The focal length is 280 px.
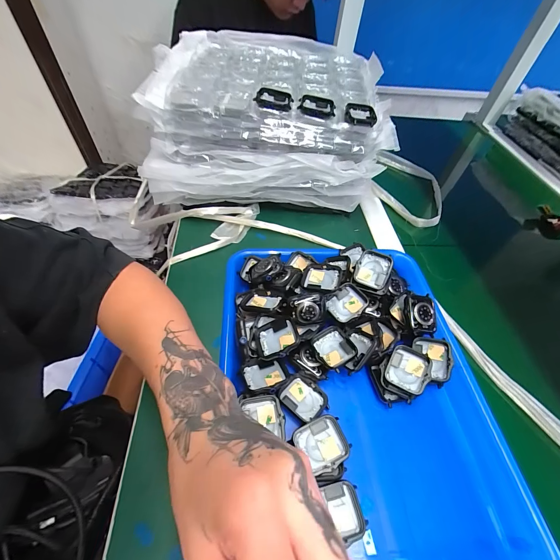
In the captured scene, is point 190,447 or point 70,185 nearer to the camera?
point 190,447

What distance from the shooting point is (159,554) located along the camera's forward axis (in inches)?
8.18

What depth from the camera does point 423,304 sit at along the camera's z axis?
1.011 ft

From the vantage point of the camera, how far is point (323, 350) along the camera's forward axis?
0.976ft

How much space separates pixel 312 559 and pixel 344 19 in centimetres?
76.5

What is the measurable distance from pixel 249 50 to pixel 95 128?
3.260ft

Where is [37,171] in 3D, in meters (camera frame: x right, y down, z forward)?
(-0.956, -0.425, 1.099)

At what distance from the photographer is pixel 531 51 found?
61.2 cm

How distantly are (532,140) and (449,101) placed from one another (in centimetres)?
75.7

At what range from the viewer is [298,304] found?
0.980 ft

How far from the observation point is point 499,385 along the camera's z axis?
1.003ft

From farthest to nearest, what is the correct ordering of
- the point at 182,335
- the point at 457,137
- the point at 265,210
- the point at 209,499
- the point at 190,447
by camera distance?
the point at 457,137 > the point at 265,210 > the point at 182,335 > the point at 190,447 > the point at 209,499

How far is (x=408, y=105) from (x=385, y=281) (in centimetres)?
129.9

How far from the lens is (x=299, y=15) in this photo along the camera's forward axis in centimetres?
75.4

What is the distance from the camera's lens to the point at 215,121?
370mm

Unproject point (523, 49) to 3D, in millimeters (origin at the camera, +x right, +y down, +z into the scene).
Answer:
(534, -505, 611)

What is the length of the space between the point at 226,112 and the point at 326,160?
14.7 cm

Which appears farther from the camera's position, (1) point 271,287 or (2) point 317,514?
(1) point 271,287

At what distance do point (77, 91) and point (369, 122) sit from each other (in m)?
1.362

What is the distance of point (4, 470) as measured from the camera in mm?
219

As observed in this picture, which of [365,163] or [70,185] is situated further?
[70,185]

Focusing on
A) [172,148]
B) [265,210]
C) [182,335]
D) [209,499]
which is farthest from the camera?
[265,210]

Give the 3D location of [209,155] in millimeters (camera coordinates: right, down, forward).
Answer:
(-101, -180, 403)
